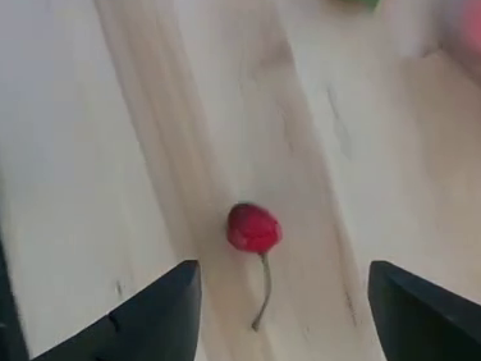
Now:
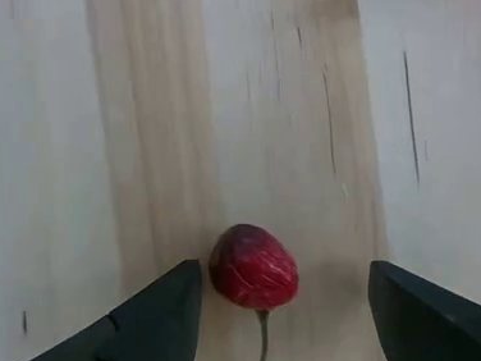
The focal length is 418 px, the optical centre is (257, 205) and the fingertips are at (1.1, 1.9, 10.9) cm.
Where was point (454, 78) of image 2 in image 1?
[362, 87]
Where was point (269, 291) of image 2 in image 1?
[263, 237]
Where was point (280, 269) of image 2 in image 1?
[268, 224]
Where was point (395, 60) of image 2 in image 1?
[322, 85]
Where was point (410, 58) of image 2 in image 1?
[331, 81]
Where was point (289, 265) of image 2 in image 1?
[273, 221]
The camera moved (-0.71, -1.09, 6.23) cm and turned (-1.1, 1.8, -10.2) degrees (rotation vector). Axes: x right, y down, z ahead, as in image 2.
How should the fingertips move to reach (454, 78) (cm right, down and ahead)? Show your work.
Same point in image 1: (362, 87)
Lens distortion: small
Without the rotation = (362, 87) rotated by (1.1, -1.8, 10.2) degrees = (369, 99)
Shift in x = 369 - 454 = -85 px
Pixels from centre = 369 - 257 = 112 px
Depth = (focal length * move right - pixels from centre * move ahead) / shift = (418 * (-0.71) - 112 * 6.23) / (-85) = (-296.78 - 697.76) / (-85) = -994.54 / (-85) = 11.7 cm
Right of the camera = (x - centre x) * depth / focal length = (454 - 257) * 11.7 / 418 = 5.5 cm
Down from the camera = (y - centre y) * depth / focal length = (78 - 205) * 11.7 / 418 = -3.6 cm
From the fingertips = (right, down, depth) - fingertips = (5.5, -3.6, 11.7) - (1.1, 1.9, 10.9) = (4.4, -5.5, 0.8) cm
Would the fingertips close on that exact spot? no
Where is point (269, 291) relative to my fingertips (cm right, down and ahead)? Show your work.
Same point in image 1: (263, 237)
Lens distortion: small
Without the rotation = (263, 237) rotated by (1.1, -1.8, 10.2) degrees = (245, 228)
Shift in y = 228 - 291 = -63 px
Pixels from centre = 228 - 205 = 23 px
Depth = (focal length * move down - pixels from centre * move ahead) / shift = (418 * (-1.09) - 23 * 6.23) / (-63) = (-455.62 - 143.29) / (-63) = -598.91 / (-63) = 9.5 cm
Right of the camera = (x - centre x) * depth / focal length = (269 - 257) * 9.5 / 418 = 0.3 cm
Down from the camera = (y - centre y) * depth / focal length = (291 - 205) * 9.5 / 418 = 2.0 cm
From the fingertips = (right, down, depth) - fingertips = (0.3, 2.0, 9.5) - (1.1, 1.9, 10.9) = (-0.8, 0.1, -1.4) cm
Would the fingertips close on that exact spot? yes
